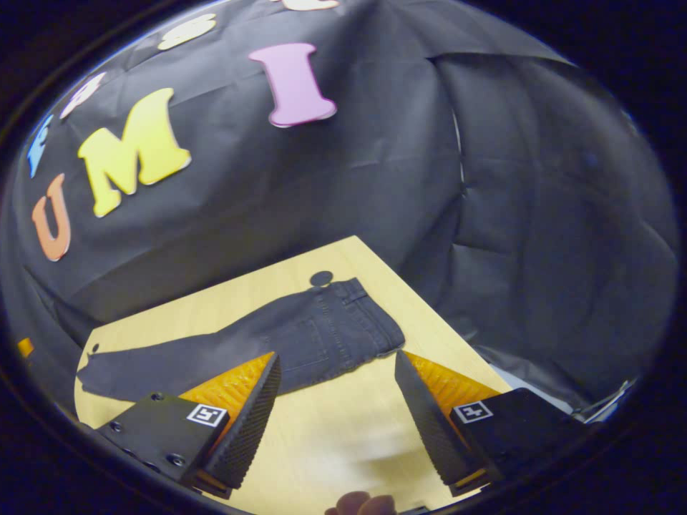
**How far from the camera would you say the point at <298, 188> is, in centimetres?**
Roughly 54.5 centimetres

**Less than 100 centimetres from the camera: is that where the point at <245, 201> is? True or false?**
True

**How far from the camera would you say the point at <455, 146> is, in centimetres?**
Roughly 56.8 centimetres

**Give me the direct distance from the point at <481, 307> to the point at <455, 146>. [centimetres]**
Roughly 70.9 centimetres

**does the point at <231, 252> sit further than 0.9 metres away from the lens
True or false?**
False

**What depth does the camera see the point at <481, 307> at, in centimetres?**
Roughly 81.5 centimetres

